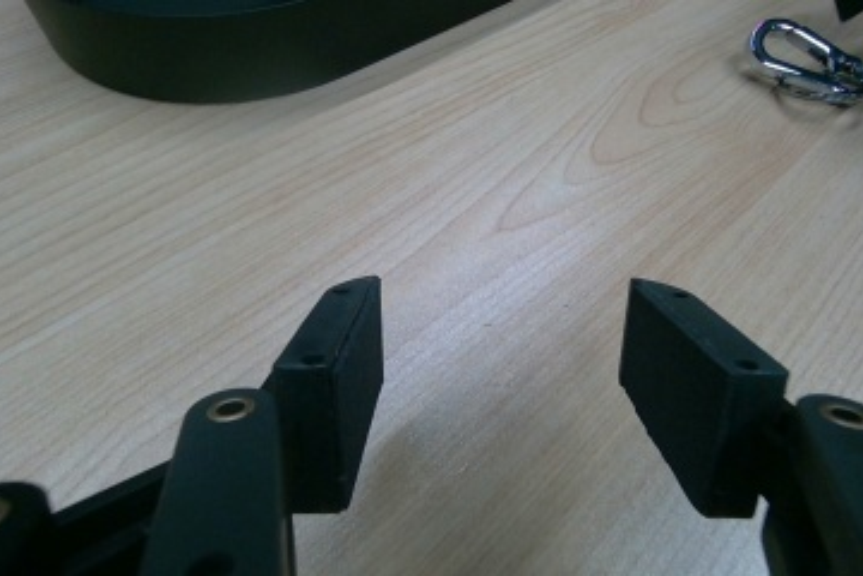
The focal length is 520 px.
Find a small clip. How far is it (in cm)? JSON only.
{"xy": [840, 85], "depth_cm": 19.1}
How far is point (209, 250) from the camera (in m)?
0.146
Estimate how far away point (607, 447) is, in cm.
11.8
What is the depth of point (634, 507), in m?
0.111
